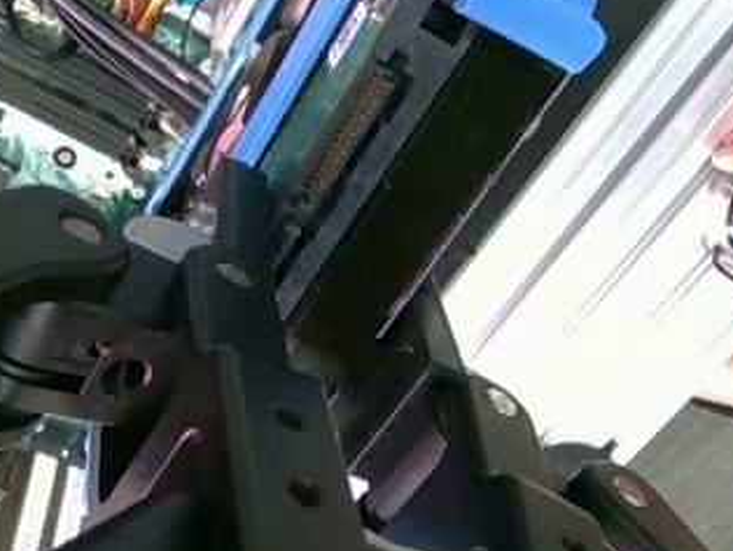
Q1. In this picture, how far from the camera is the spot at pixel <475, 180>?
A1. 0.129 meters

Q2. Say the depth of the disk at <421, 110>.
A2. 0.125 meters

Q3. I need to know which of the spot at pixel <477, 540> and the spot at pixel <421, 328> is farther from the camera.
A3. the spot at pixel <421, 328>

Q4. Distance of the spot at pixel <299, 300> from the lens?
A4. 0.133 meters

Q5. Distance, the disk at <421, 110> to the spot at pixel <421, 328>?
A5. 0.031 meters

Q6. What distance is the spot at pixel <533, 110> from the camera at?
A6. 0.126 meters

Q7. Now determine: the spot at pixel <120, 82> or the spot at pixel <232, 335>, which is farther from the camera?
A7. the spot at pixel <120, 82>

